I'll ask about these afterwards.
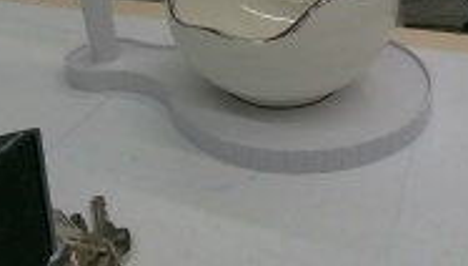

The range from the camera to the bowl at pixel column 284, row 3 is 366 mm.
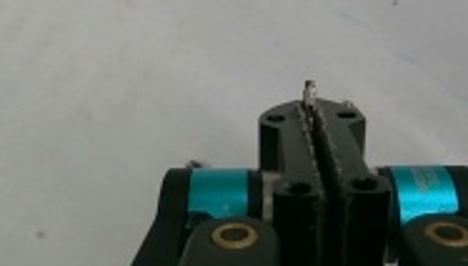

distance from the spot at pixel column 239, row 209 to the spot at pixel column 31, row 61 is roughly 105 mm
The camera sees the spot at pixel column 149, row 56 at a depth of 161 mm.
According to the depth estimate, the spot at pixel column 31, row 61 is 166 mm from the camera.
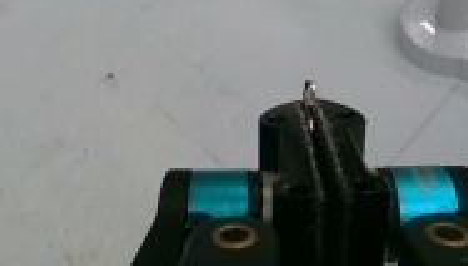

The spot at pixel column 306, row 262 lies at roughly 82 mm from the camera.
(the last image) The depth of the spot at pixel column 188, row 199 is 88 mm.
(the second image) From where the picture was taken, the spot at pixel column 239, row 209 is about 88 mm away.
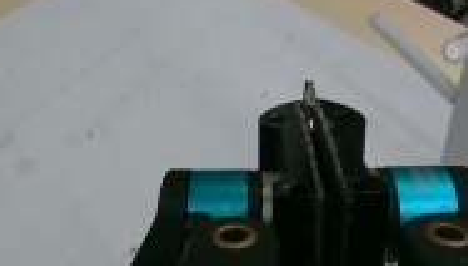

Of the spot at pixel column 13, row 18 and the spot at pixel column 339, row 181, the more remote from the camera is the spot at pixel column 13, row 18.
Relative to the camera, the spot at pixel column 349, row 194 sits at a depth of 79 mm.
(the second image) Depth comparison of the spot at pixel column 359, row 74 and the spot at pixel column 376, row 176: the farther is the spot at pixel column 359, row 74.
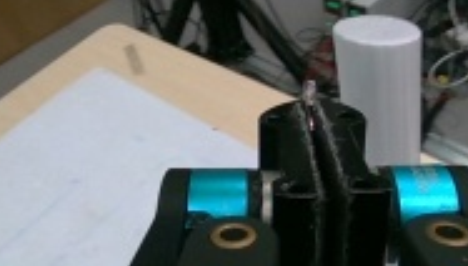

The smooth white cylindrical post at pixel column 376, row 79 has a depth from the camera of 125 mm.
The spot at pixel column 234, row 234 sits 73 mm from the camera.
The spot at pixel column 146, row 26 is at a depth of 1372 mm.
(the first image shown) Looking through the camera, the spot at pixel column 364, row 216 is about 263 mm away.
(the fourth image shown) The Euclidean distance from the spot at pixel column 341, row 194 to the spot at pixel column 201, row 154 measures 338 mm.
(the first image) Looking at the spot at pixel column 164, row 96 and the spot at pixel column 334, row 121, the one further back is the spot at pixel column 164, row 96.
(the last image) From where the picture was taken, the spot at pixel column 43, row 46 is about 2052 mm away.
